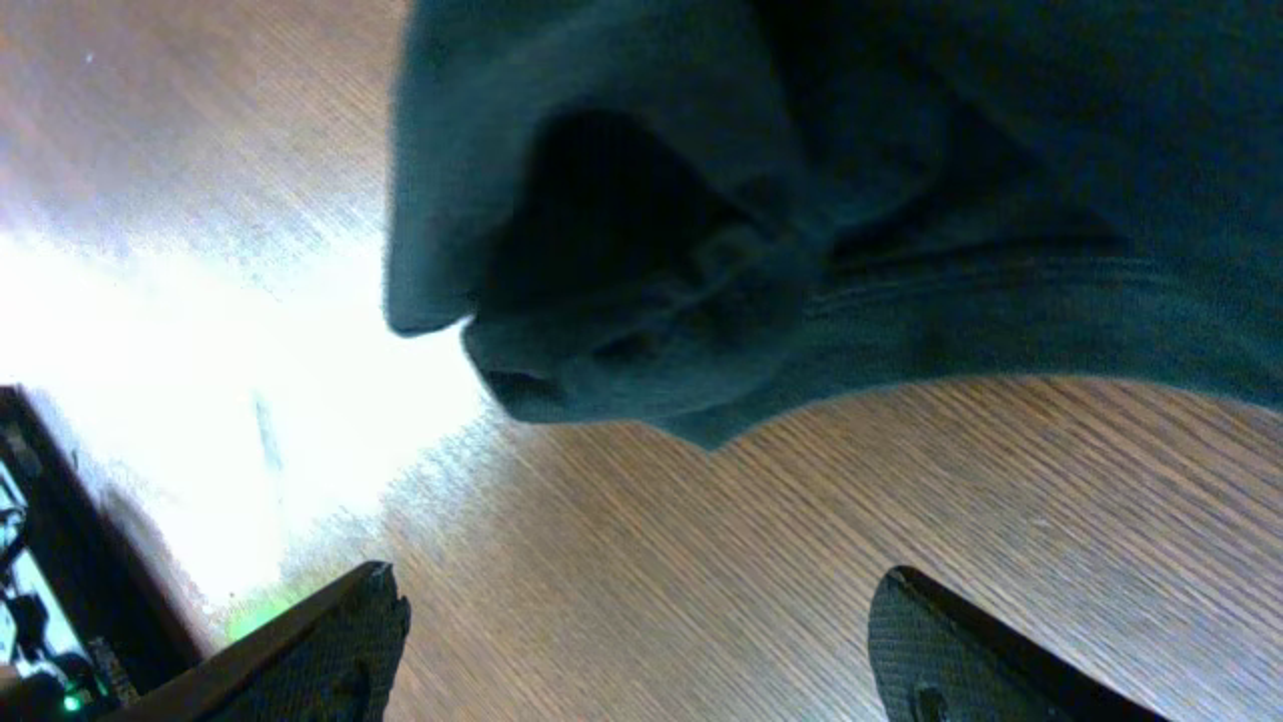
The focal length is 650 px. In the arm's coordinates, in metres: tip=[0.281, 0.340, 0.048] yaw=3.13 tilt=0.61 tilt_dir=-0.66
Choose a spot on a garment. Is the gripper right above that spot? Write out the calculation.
Garment: pixel (758, 207)
Spot straight below the gripper: (764, 499)
Gap right in the picture ≈ 0.009 m
Gap up in the picture ≈ 0.059 m
Picture right, in the arm's axes = (cos(yaw), sin(yaw)) = (cos(3.13), sin(3.13)) = (-1.000, 0.012)
Picture up, in the arm's axes = (-sin(yaw), cos(yaw)) = (-0.012, -1.000)
Move = gap right · picture right + gap up · picture up = 0.009 · (-1.000, 0.012) + 0.059 · (-0.012, -1.000) = (-0.010, -0.059) m
New position = tip + move = (0.281, 0.340) + (-0.010, -0.059) = (0.271, 0.281) m
Length of the move = √((-0.010)² + (-0.059)²) = 0.060 m
Lined up (within 0.02 m)? 0.060 ≥ 0.02, so no
